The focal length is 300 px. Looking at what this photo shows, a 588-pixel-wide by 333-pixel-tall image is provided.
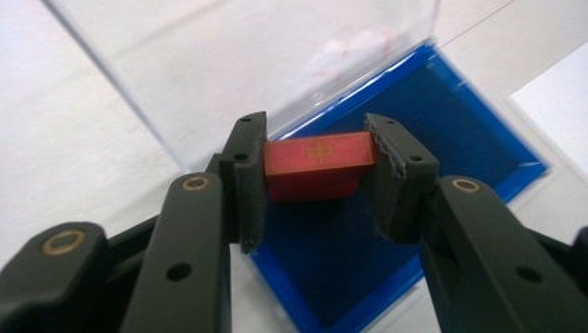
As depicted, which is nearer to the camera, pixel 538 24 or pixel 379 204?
pixel 379 204

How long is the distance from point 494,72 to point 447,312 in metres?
0.154

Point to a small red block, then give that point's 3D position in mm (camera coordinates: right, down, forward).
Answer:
(319,161), at (9, -1, 98)

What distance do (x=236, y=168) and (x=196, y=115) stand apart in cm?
8.4

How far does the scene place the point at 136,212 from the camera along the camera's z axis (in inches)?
5.32

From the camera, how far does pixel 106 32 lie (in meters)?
0.162

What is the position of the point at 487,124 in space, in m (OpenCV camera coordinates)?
(0.093, -0.020, 0.143)

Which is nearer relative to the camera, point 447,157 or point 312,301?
point 312,301

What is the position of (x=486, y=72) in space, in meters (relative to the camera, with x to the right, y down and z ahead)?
(0.109, -0.053, 0.168)

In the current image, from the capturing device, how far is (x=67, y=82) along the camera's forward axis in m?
0.153

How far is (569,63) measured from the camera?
0.567 feet

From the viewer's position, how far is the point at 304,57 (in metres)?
0.165

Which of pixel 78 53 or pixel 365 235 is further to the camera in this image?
pixel 78 53

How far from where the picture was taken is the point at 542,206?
14.6cm

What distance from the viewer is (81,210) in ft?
0.440

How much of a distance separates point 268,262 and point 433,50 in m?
0.129

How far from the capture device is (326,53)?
0.547 ft

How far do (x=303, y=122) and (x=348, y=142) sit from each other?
1.52 inches
